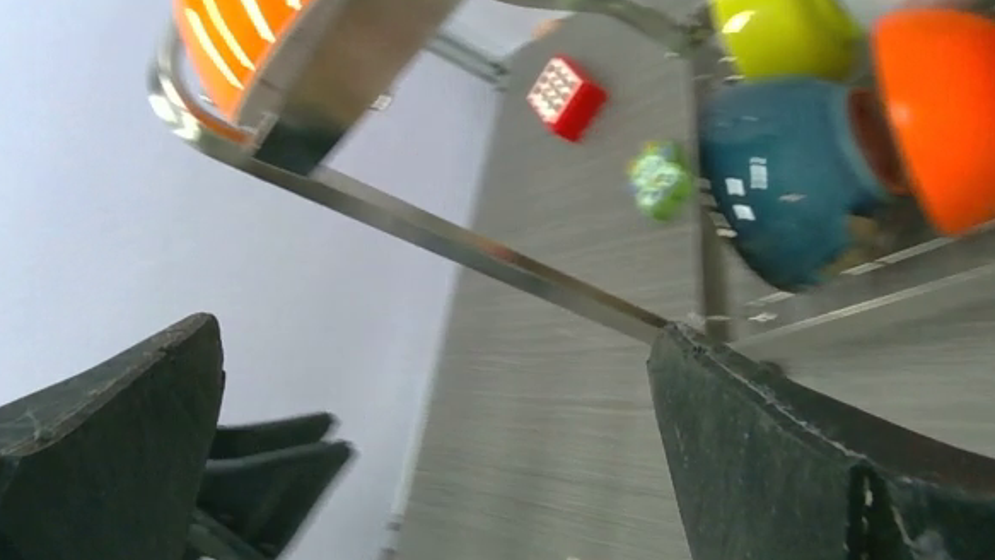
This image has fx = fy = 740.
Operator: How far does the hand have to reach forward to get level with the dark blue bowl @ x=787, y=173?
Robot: 170 mm.
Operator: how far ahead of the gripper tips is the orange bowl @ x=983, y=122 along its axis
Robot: 151 mm.
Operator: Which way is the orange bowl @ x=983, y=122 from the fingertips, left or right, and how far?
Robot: Right by 224 mm.
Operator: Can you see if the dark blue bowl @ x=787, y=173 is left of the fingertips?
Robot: Nope.
